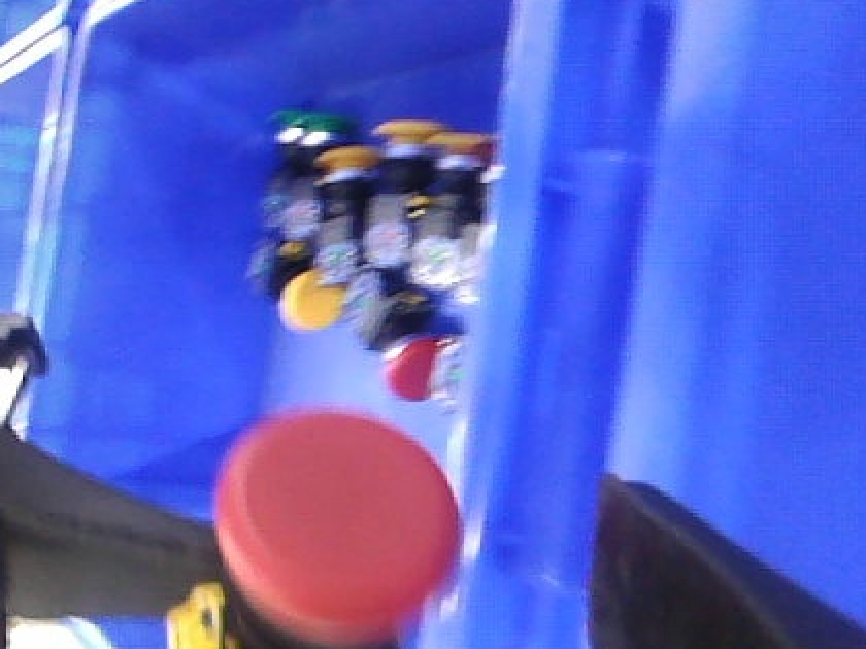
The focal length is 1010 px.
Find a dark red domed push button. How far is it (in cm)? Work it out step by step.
Position in the image: (337, 516)
Edges: (217, 529), (458, 529)
Apparent size = 458 - 217 = 241 px
Actual size ~ 3.4 cm
Depth = focal length * actual size / apparent size = 1010 * 3.4 / 241 = 14.2 cm
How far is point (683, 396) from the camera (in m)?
0.182
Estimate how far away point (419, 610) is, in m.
0.137
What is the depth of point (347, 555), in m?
0.138
